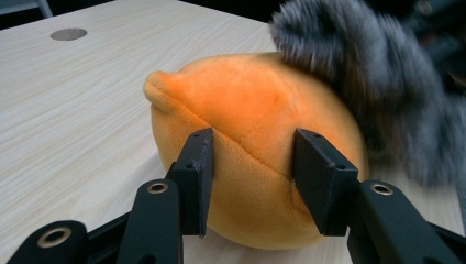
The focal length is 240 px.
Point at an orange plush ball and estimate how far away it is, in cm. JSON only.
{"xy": [247, 160], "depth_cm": 9.4}
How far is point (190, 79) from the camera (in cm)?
10.0
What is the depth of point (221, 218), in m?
0.10
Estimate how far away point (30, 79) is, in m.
0.28
